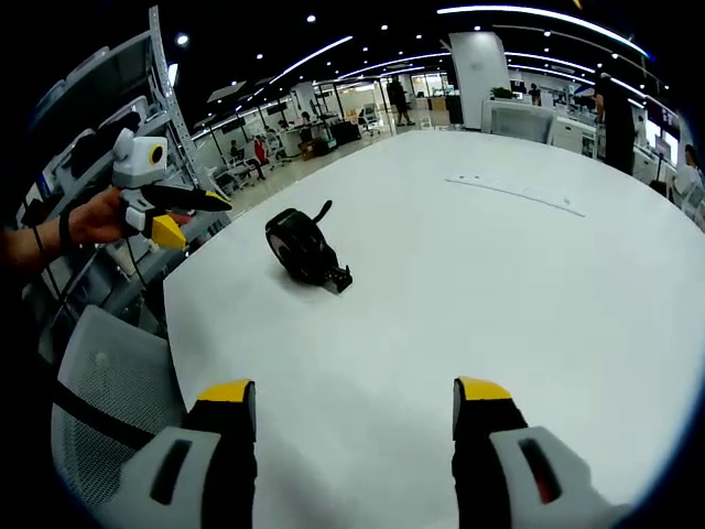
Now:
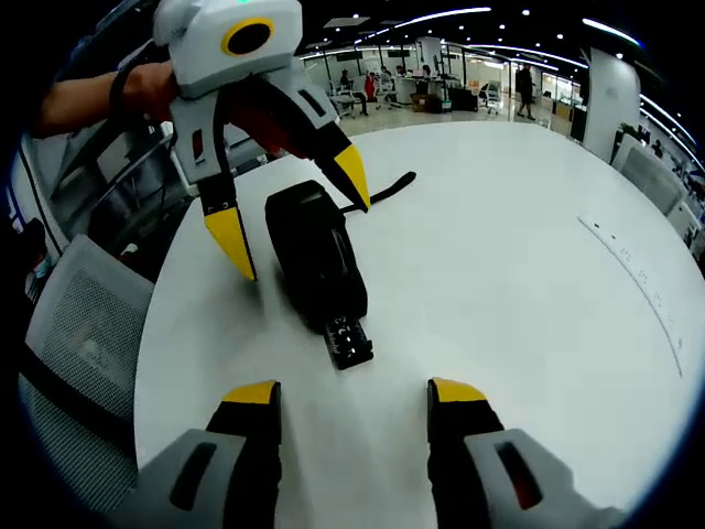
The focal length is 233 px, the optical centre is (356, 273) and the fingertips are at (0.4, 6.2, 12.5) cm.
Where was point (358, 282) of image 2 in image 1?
[332, 255]
